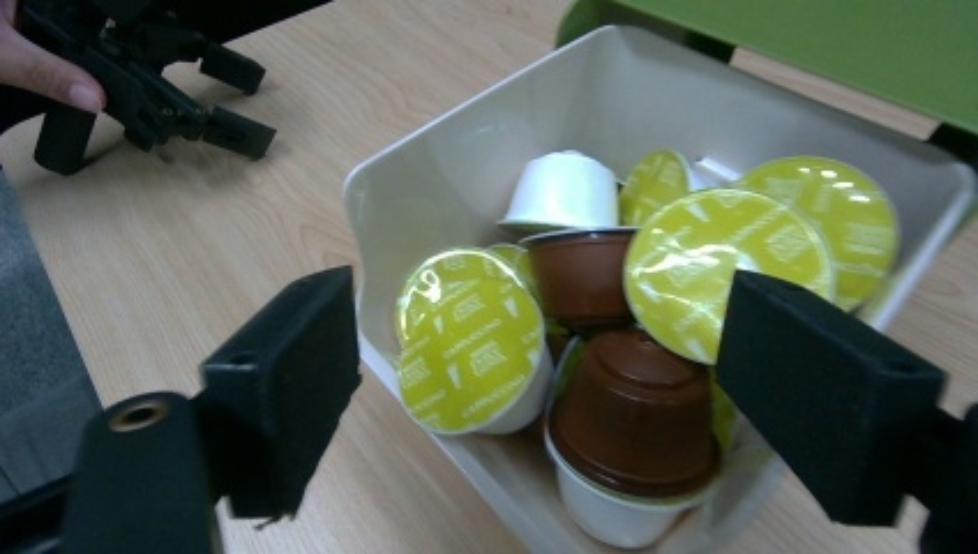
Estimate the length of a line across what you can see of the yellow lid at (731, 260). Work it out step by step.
Actual size ~ 5.3 cm
Opposite edges: (635, 314), (806, 220)
Size in the image = sqrt((806 - 635)**2 + (314 - 220)**2) = 195 px
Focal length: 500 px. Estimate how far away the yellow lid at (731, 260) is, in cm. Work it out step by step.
Distance = focal length * actual size / size in the image = 500 * 5.3 / 195 = 13.6 cm
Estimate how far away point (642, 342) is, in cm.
14.6
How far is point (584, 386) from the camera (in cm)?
14.9
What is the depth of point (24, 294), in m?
1.08
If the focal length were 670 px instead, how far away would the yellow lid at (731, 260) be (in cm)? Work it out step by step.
Distance = focal length * actual size / size in the image = 670 * 5.3 / 195 = 18.2 cm
